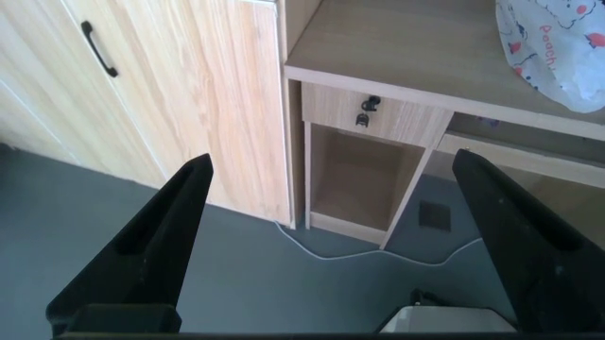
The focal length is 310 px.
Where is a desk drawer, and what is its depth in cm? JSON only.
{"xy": [408, 123], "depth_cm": 63.9}
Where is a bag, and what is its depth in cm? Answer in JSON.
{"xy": [551, 29], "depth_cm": 50.9}
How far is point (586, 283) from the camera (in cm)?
7.2
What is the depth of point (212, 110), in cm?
73.8
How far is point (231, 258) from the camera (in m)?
1.096
